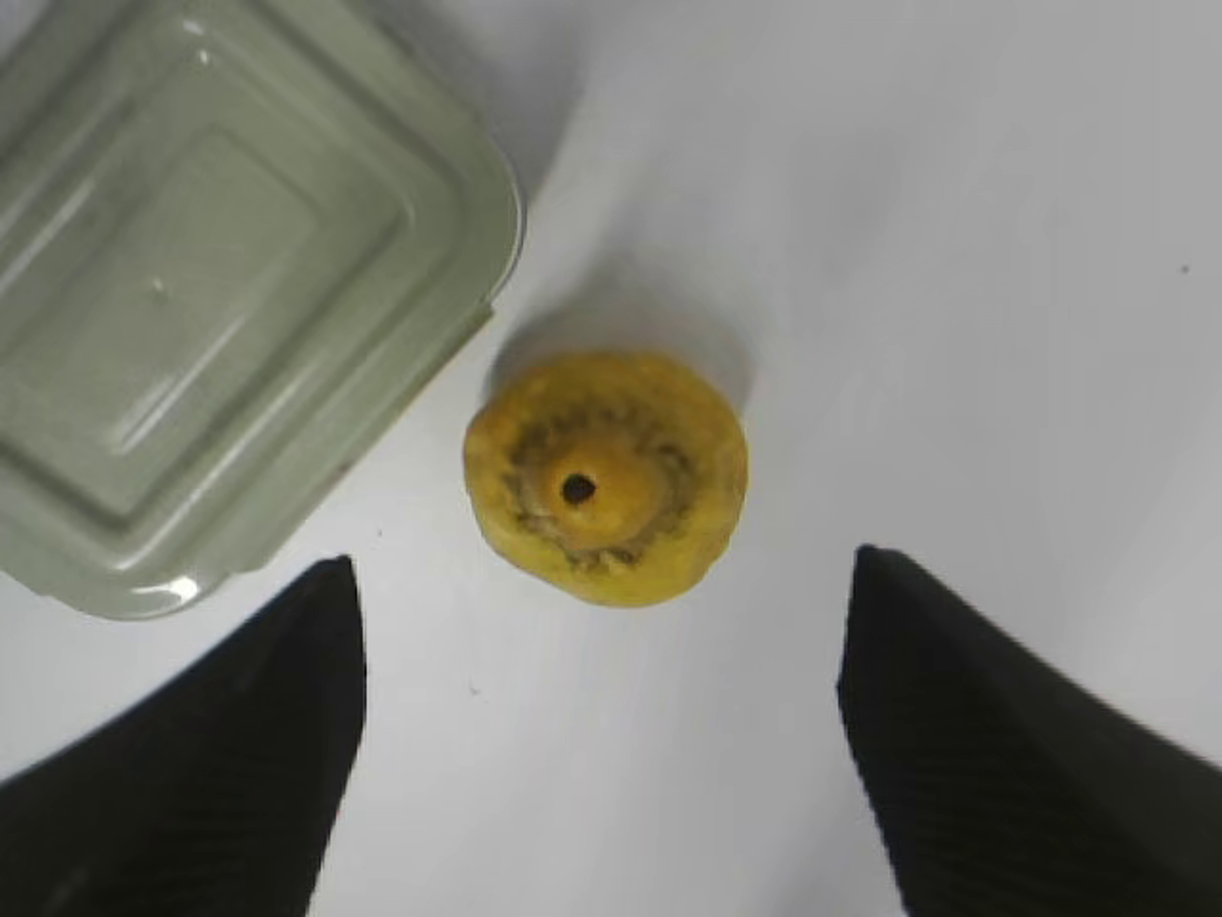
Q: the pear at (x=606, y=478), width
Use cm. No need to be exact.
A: Maybe 7 cm.
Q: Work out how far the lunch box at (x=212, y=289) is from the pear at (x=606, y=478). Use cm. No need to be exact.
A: roughly 9 cm
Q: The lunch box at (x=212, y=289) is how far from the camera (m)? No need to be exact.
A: Maybe 0.20 m.
